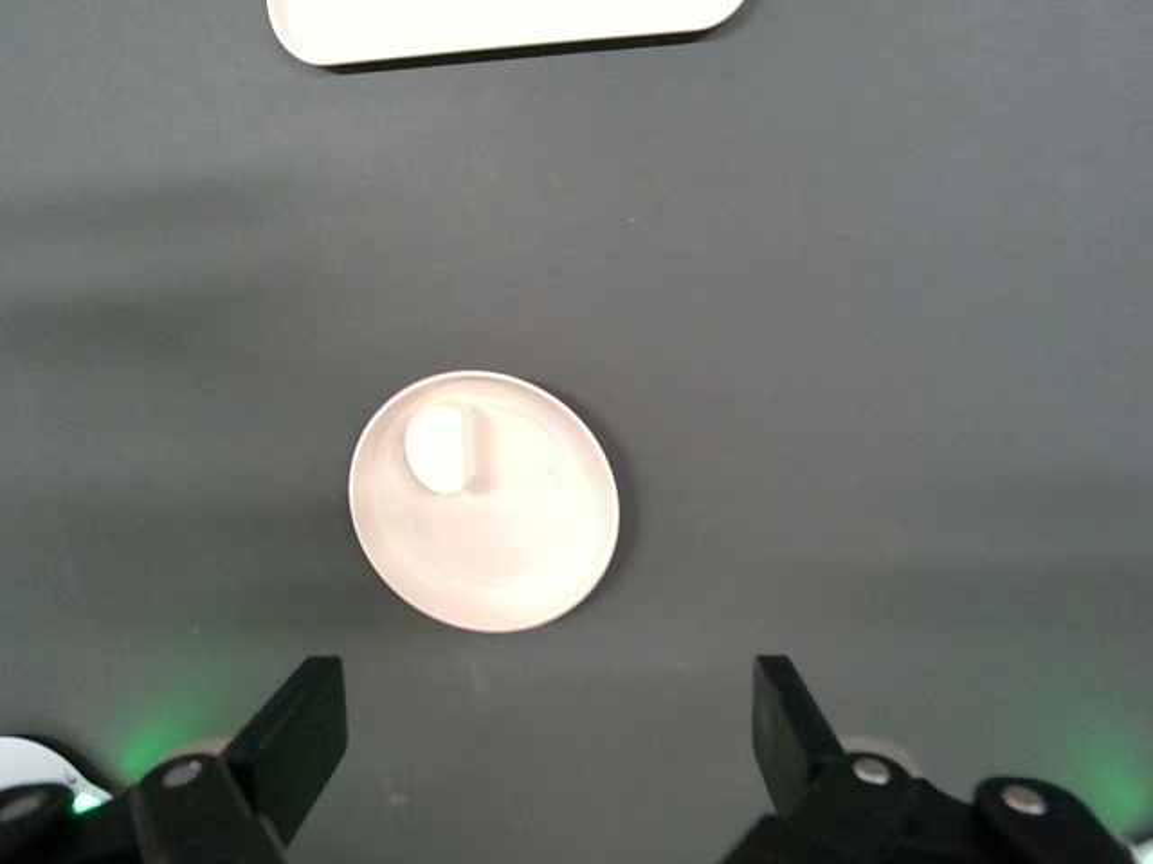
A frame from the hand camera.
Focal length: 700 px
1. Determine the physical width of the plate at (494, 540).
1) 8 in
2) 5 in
1)
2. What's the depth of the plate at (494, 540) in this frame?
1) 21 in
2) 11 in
1)
